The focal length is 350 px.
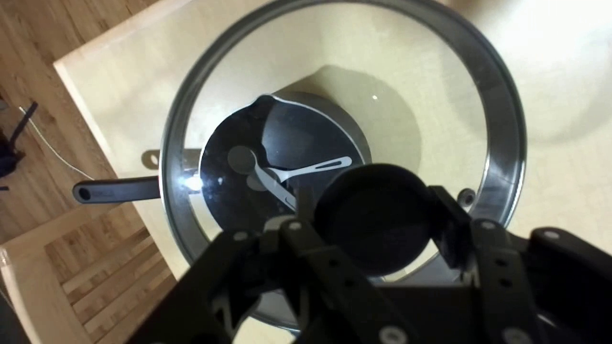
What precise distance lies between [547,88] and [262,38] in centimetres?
34.3

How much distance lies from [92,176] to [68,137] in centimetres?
20.4

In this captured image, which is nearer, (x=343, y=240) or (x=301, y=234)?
(x=301, y=234)

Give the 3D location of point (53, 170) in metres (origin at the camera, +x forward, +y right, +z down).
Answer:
(1.732, -1.261, -0.010)

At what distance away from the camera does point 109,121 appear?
21.51 inches

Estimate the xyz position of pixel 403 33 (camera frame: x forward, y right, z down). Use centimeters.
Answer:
(41.1, 11.1, -16.3)

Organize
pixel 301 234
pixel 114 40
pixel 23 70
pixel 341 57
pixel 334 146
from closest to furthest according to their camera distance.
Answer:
1. pixel 301 234
2. pixel 341 57
3. pixel 334 146
4. pixel 114 40
5. pixel 23 70

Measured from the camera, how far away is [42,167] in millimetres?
1743

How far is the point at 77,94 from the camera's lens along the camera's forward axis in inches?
21.39

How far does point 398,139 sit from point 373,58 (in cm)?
10.7

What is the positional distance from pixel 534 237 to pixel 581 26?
381 mm

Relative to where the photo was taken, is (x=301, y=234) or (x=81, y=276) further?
(x=81, y=276)

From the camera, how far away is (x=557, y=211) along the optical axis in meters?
0.442

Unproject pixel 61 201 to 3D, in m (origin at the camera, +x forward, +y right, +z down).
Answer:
(1.783, -1.254, 0.147)

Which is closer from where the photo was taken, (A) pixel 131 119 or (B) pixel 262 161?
(B) pixel 262 161

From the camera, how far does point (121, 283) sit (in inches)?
29.44

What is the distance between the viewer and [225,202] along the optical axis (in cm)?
47.3

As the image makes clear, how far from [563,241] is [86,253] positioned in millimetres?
2169

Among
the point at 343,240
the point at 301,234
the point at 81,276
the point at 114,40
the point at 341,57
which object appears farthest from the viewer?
the point at 81,276

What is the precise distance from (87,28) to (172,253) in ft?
4.230

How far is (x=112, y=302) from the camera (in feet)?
2.331

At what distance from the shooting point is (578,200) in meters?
0.432

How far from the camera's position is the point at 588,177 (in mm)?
422
